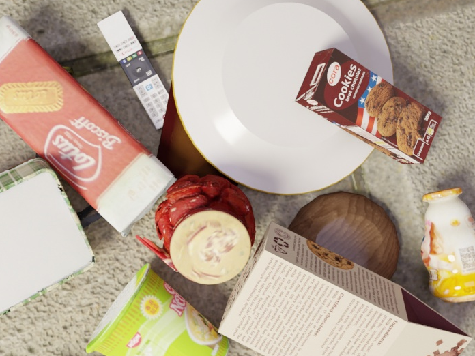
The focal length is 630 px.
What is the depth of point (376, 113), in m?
0.59
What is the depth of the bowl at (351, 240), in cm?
62.3
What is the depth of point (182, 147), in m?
0.61
